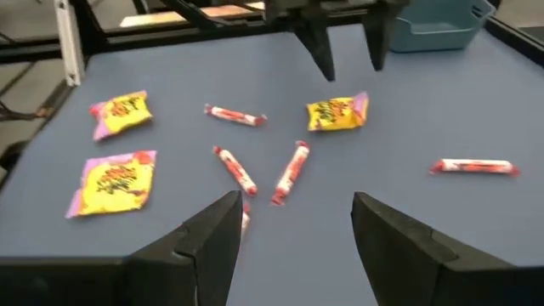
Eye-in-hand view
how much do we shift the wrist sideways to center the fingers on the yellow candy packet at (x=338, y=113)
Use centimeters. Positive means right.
+6.7
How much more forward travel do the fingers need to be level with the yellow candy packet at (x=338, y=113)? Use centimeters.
23.3
